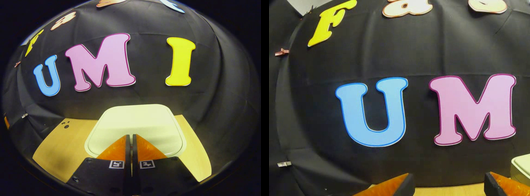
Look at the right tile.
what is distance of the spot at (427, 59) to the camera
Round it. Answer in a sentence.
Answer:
The distance from the camera to the spot at (427, 59) is 0.56 metres.
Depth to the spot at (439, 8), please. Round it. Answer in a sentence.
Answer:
The spot at (439, 8) has a depth from the camera of 0.57 metres.
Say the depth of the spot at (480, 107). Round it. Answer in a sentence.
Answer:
The photo places the spot at (480, 107) at a depth of 0.49 metres.
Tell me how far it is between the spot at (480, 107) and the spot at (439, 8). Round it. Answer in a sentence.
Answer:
distance from the spot at (480, 107) to the spot at (439, 8) is roughly 0.56 metres
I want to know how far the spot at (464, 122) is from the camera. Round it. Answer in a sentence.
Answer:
Looking through the camera, the spot at (464, 122) is about 0.51 metres away.
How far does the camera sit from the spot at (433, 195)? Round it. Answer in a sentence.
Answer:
The distance from the camera to the spot at (433, 195) is 0.54 metres.
